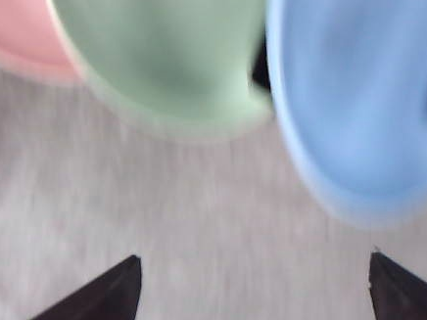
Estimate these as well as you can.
how far to strafe and how far to raise or lower to aim at the blue plate at [383, 76]
Report lengths in millimeters.

right 71 millimetres and up 28 millimetres

How far forward along the gripper's axis does the blue plate at [383, 76] sit relative to the gripper's fingertips, in millimeters?

about 141 millimetres

